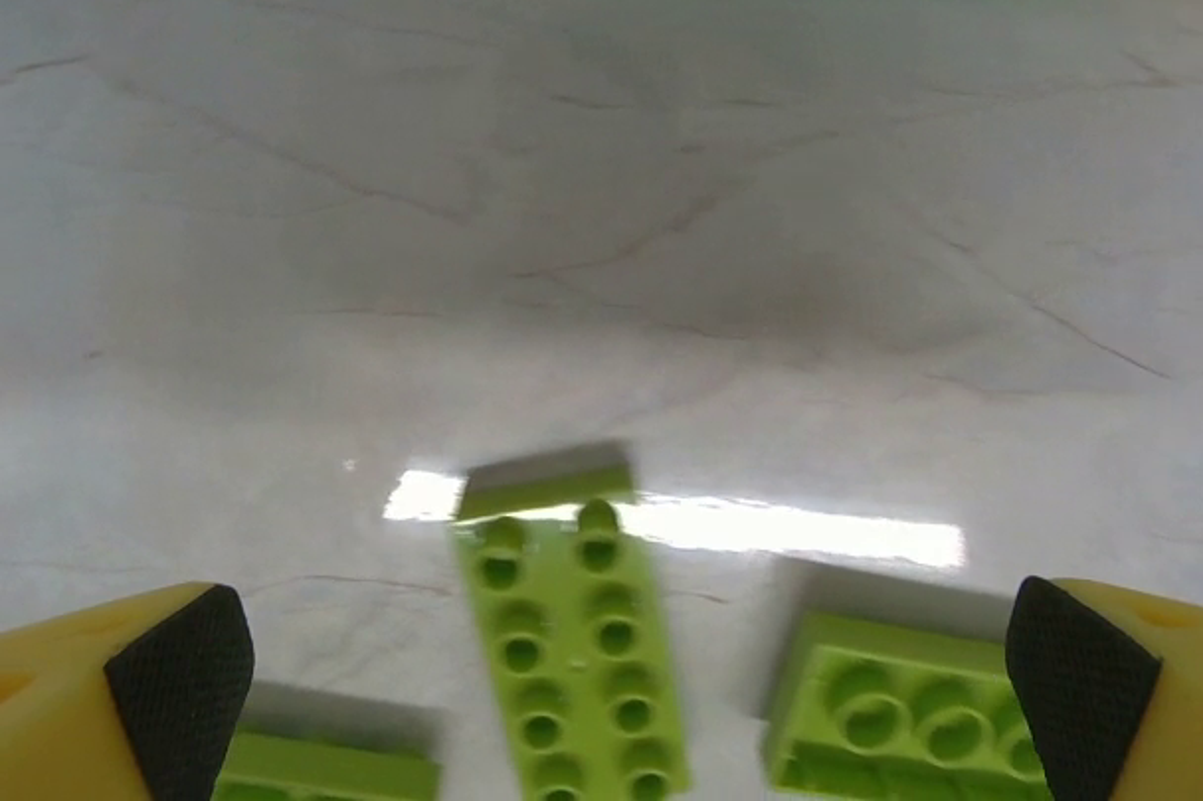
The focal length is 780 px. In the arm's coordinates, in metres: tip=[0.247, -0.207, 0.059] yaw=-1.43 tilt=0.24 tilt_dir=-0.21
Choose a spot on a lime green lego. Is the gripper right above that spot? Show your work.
Lime green lego: at (560, 588)
Going straight down, the gripper lands at: (608, 495)
Offset right in the picture ≈ -0.007 m
Offset up in the picture ≈ -0.016 m
Picture right, in the arm's axes = (cos(yaw), sin(yaw)) = (cos(-1.43), sin(-1.43)) = (0.140, -0.990)
Picture up, in the arm's axes = (-sin(yaw), cos(yaw)) = (0.990, 0.140)
Move = offset right × picture right + offset up × picture up = -0.007 × (0.140, -0.990) + (-0.016) × (0.990, 0.140) = (-0.017, 0.005) m
Target = tip + move = (0.247, -0.207) + (-0.017, 0.005) = (0.230, -0.202) m
Length of the move = √((-0.017)² + 0.005²) = 0.018 m
Lined up (within 0.02 m)? 0.018 < 0.02, so yes
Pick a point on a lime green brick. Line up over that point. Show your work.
Lime green brick: at (266, 770)
Going straight down, the gripper lands at: (608, 495)
Offset right in the picture ≈ -0.061 m
Offset up in the picture ≈ -0.050 m
Picture right, in the arm's axes = (cos(yaw), sin(yaw)) = (cos(-1.43), sin(-1.43)) = (0.140, -0.990)
Picture up, in the arm's axes = (-sin(yaw), cos(yaw)) = (0.990, 0.140)
Move = offset right × picture right + offset up × picture up = -0.061 × (0.140, -0.990) + (-0.050) × (0.990, 0.140) = (-0.058, 0.053) m
Target = tip + move = (0.247, -0.207) + (-0.058, 0.053) = (0.189, -0.154) m
Length of the move = √((-0.058)² + 0.053²) = 0.079 m
Already lined up (within 0.02 m)? 0.079 ≥ 0.02, so no
